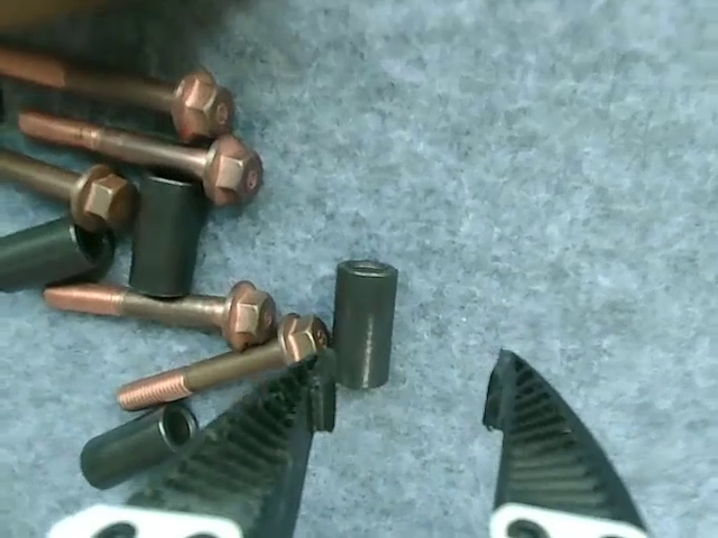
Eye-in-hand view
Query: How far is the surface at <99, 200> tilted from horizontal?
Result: 12 degrees
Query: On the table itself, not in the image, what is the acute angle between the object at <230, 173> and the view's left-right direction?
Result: 7 degrees
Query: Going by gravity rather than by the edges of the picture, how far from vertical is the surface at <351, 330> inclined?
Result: 80 degrees
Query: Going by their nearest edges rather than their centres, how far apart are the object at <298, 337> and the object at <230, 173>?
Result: 3 cm
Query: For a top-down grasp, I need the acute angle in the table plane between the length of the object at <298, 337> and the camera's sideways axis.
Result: 26 degrees
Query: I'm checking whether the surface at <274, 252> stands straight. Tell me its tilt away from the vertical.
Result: 90 degrees
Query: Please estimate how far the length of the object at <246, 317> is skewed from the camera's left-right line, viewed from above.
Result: 4 degrees
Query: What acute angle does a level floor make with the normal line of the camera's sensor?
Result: 75 degrees
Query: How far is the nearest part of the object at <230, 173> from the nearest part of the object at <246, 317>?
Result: 2 cm
